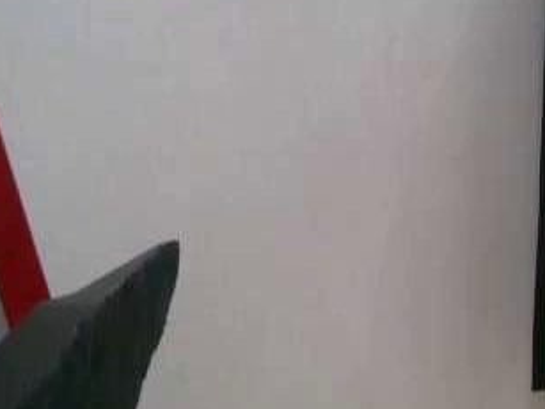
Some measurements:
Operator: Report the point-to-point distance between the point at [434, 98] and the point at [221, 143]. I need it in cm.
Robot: Approximately 18.1 cm
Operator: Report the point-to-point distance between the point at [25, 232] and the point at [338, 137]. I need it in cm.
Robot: Approximately 41.4 cm
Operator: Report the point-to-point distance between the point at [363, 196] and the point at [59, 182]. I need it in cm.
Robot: Approximately 27.0 cm
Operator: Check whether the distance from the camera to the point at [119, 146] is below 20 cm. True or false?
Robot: False
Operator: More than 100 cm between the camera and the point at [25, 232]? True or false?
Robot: False
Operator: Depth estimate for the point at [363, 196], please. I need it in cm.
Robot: Approximately 49.2 cm
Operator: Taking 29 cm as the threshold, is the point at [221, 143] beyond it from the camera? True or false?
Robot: True
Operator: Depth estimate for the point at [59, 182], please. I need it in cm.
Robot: Approximately 54.6 cm
